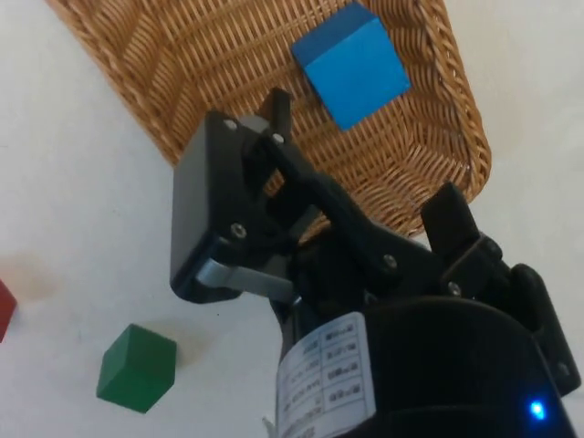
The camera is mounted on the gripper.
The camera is 0.378 m above the table.
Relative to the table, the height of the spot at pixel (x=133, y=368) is 0.048 m.
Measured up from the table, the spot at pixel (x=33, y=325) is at 0.000 m.
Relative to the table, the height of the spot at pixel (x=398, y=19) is 0.037 m.
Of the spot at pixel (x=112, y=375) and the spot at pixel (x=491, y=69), the spot at pixel (x=491, y=69) is lower.
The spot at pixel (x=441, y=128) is 0.036 m above the table.
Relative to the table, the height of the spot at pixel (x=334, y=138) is 0.015 m.
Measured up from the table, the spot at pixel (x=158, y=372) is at 0.043 m.
